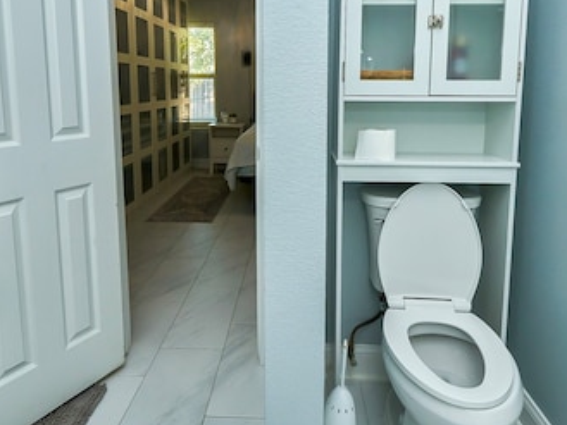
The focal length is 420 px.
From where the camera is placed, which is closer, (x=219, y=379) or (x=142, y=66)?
(x=219, y=379)

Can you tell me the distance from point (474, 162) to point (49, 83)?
1501 millimetres

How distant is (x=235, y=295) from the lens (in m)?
2.58

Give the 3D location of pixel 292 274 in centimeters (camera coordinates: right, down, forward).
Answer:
(2, 13, 93)

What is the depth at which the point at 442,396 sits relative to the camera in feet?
3.82

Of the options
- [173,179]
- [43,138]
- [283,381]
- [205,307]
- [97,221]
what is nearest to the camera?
[283,381]

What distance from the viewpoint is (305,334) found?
3.15 feet

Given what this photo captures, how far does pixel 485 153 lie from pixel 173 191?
155 inches

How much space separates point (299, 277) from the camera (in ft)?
3.05

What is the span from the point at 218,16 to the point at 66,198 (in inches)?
207

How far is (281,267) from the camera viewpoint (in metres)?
0.92

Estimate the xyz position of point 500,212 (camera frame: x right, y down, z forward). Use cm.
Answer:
(79, -1, 155)

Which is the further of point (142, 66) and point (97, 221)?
point (142, 66)

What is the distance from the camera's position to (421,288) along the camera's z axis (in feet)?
5.18

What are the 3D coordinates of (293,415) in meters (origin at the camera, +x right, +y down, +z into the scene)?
(0.02, 0.45, 1.01)

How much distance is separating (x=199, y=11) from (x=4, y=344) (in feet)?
18.6

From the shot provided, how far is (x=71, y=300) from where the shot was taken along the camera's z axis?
166 centimetres

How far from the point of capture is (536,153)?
145 centimetres

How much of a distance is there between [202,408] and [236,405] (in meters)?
0.13

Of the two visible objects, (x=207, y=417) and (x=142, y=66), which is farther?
(x=142, y=66)

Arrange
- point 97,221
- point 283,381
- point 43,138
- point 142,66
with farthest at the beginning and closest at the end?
point 142,66 > point 97,221 > point 43,138 > point 283,381

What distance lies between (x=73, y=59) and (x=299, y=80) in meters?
1.09

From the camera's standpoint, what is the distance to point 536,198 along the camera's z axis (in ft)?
4.82
